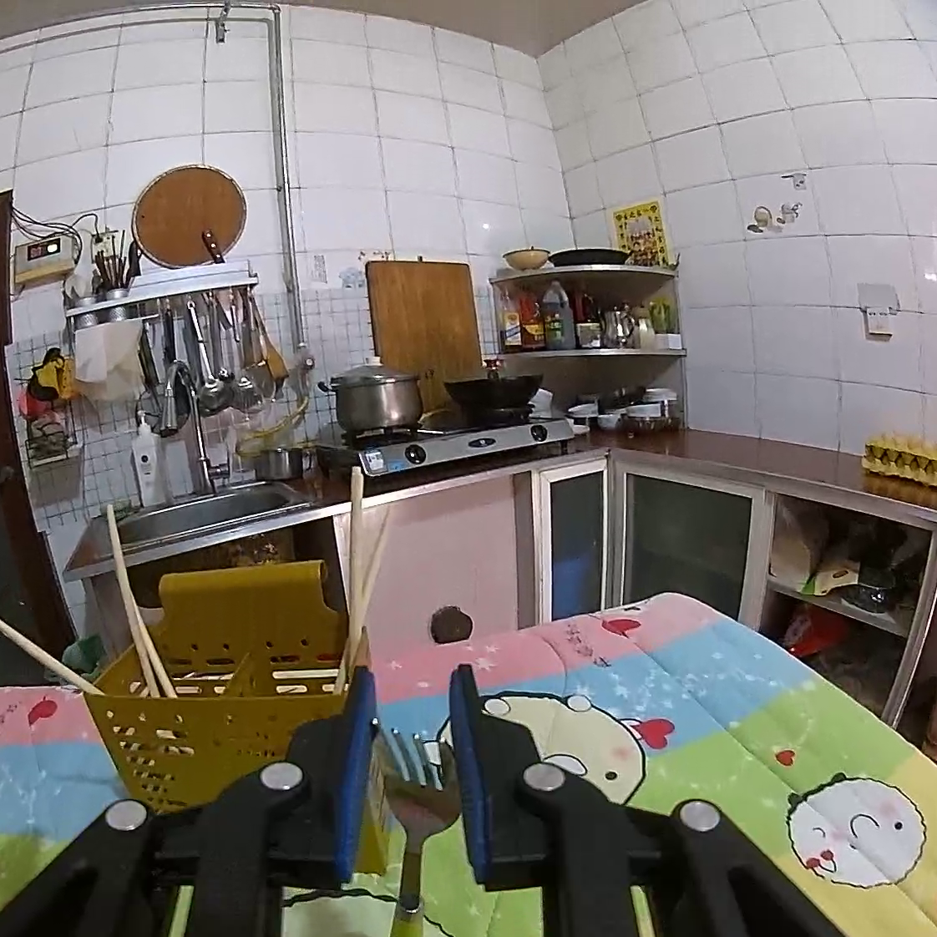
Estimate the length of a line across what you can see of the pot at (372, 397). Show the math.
Actual size: about 22.8 cm
Opposite edges: (335, 398), (419, 389)
Size in pixels = sqrt((419 - 335)^2 + (398 - 389)^2) = 84 px
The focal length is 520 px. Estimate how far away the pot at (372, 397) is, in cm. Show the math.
Distance = focal length * actual size / size in pixels = 520 * 22.8 / 84 = 141.1 cm
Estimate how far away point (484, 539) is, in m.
1.43
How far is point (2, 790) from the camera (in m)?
0.29
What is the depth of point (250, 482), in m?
1.49
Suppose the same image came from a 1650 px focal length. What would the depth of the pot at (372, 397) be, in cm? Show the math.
Distance = focal length * actual size / size in pixels = 1650 * 22.8 / 84 = 447.9 cm
